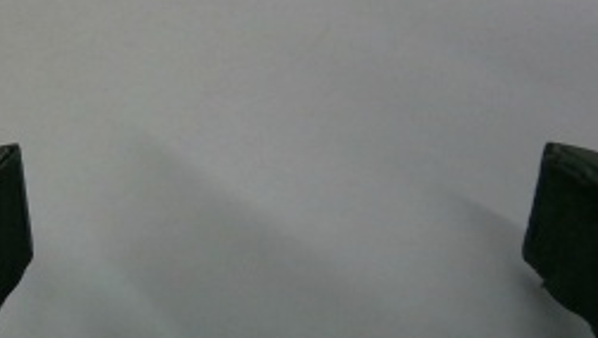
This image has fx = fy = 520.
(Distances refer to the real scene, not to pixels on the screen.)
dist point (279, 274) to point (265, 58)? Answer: 0.058 metres
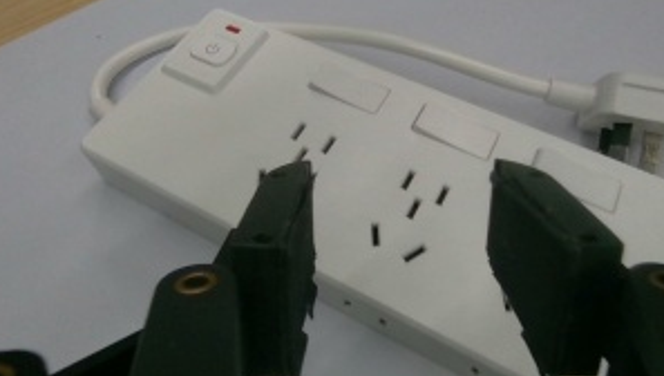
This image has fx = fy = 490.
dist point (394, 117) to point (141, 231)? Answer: 0.106 metres
